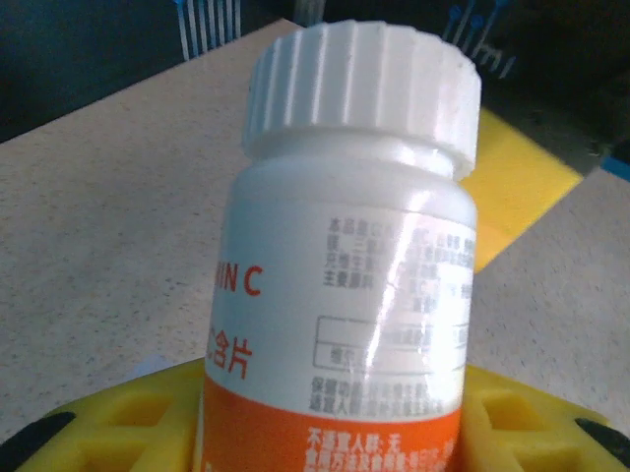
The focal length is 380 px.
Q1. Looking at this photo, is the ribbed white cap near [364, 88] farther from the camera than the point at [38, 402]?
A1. No

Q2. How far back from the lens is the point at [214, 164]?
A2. 429mm

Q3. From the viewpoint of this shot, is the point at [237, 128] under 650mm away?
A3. Yes

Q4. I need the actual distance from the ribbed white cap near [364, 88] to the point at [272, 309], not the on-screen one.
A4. 32mm

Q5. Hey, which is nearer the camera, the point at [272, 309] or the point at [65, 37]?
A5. The point at [272, 309]

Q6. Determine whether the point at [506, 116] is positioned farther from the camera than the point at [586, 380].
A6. No

